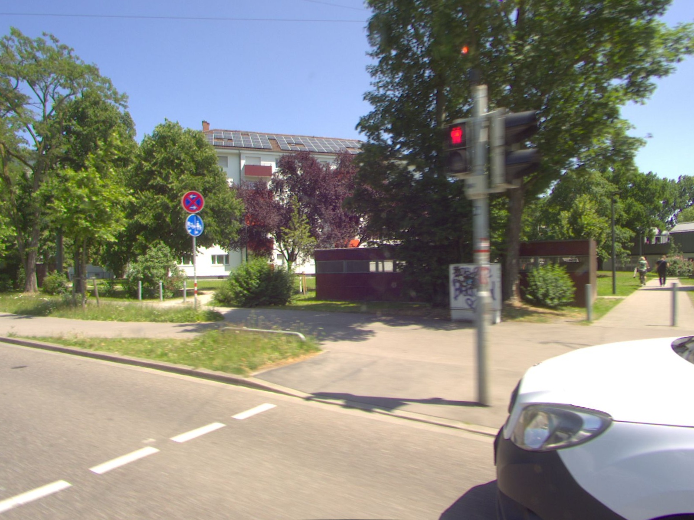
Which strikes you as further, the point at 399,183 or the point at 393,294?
the point at 393,294

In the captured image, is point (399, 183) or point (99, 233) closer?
point (399, 183)

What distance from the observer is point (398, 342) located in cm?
802

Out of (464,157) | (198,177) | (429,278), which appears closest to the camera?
(464,157)

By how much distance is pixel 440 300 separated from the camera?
12.8 m

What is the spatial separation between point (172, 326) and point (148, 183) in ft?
58.9

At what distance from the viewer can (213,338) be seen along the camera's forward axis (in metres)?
7.86

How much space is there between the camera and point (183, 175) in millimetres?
24459

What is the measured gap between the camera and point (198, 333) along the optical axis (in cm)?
951

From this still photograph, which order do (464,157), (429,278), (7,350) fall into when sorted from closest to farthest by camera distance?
(464,157), (7,350), (429,278)

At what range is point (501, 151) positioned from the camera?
4.31 metres

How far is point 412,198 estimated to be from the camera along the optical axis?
40.1 ft

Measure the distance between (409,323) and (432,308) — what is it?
2.69 meters

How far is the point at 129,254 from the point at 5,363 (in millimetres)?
19152

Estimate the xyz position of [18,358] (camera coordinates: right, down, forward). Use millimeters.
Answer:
(-5950, 1719, 7743)

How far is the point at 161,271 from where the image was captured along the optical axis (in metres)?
21.6

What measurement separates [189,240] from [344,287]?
11.6 m

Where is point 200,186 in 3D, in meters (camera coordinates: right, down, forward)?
(-8.33, -4.04, 24.44)

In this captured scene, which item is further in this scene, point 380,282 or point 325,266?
point 325,266

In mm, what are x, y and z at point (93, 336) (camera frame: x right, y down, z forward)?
(-5481, 1599, 9209)

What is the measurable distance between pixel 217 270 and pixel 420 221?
39.5 m

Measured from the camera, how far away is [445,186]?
12002 mm

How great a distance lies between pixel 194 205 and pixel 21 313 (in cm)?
814
